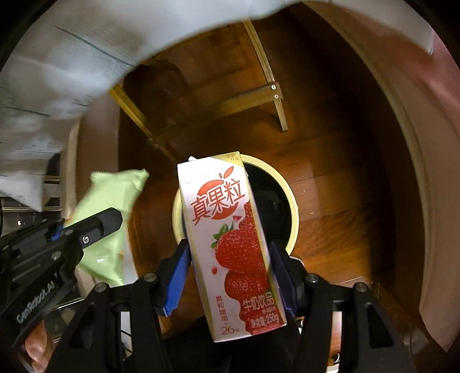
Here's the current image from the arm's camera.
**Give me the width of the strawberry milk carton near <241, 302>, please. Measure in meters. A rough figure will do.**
0.05 meters

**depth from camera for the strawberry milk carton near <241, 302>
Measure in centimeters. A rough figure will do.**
9 centimeters

